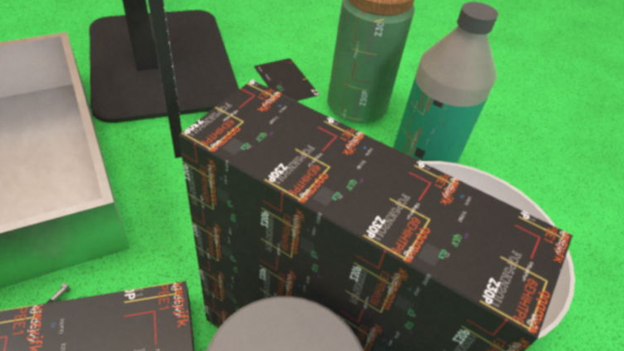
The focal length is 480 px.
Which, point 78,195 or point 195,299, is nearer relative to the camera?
point 195,299

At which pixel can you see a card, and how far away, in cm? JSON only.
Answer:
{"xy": [286, 79], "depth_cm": 61.4}

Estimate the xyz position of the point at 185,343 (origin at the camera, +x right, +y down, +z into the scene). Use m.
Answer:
(-0.091, 0.121, 0.339)

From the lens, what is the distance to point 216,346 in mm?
217

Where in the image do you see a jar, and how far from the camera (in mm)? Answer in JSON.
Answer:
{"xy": [369, 46], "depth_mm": 489}

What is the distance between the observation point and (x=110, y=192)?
380 millimetres

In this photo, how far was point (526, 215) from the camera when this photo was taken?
0.221m

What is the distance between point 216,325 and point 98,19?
48.2 centimetres

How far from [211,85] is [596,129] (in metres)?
0.476

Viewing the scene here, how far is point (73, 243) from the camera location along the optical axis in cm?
38.6

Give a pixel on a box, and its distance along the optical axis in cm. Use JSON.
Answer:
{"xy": [365, 244], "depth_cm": 20.4}

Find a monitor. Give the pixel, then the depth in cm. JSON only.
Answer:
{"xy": [139, 76], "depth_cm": 57.4}

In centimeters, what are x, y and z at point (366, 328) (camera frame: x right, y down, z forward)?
(2.8, 8.0, 24.7)

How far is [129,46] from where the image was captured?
0.616 metres

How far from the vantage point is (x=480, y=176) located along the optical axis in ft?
1.455

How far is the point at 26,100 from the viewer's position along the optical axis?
0.538 m

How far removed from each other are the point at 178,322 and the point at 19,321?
11.3cm

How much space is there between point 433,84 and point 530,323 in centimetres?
28.3

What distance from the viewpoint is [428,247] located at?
0.203 metres
